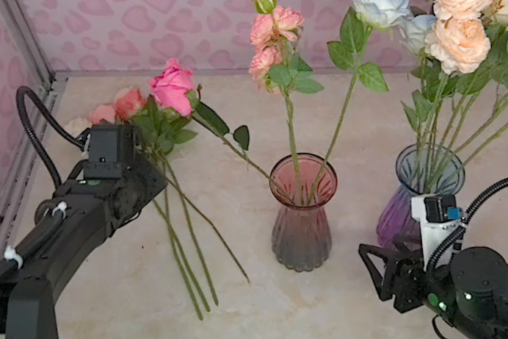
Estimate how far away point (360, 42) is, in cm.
73.1
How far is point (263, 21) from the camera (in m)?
0.721
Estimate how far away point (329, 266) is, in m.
0.938
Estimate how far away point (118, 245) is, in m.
0.967
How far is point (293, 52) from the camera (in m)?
0.755
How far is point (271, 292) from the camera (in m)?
0.912
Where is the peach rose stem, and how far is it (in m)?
(459, 43), 0.666 m
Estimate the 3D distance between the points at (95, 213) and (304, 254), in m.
0.400
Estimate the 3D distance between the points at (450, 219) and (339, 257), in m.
0.333
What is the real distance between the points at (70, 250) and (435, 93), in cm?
49.5
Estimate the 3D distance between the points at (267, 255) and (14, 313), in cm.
54.3
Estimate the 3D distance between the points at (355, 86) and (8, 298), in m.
0.483
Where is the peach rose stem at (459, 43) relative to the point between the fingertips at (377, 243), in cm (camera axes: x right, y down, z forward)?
8.1, -26.4, -9.9
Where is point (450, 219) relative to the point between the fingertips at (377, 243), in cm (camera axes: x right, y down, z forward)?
6.7, -5.3, -11.0
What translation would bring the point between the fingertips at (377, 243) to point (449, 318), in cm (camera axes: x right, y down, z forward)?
6.4, 6.3, -11.7
